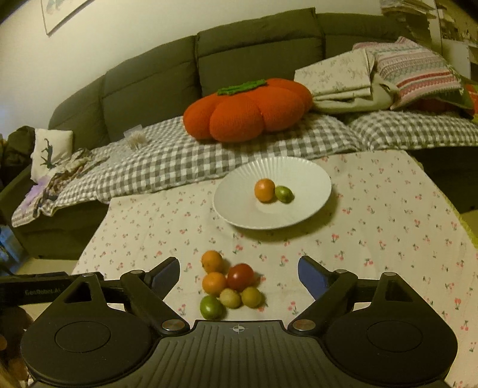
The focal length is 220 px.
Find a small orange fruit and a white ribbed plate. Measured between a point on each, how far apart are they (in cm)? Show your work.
Small orange fruit: at (264, 187), depth ≈ 39.7 cm
White ribbed plate: at (236, 203), depth ≈ 40.5 cm
Offset across the image ≈ 5.9 cm
Depth offset = 40.5 − 39.7 = 0.8 cm
Distance = √(offset across the image² + depth offset²) = √(5.9² + 0.8²) = 6.0 cm
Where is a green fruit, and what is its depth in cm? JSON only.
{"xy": [211, 307], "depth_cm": 25.3}
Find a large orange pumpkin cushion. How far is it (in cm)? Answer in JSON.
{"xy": [236, 113], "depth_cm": 46.9}
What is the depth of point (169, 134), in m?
0.74
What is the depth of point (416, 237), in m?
0.26
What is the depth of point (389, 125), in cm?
45.5
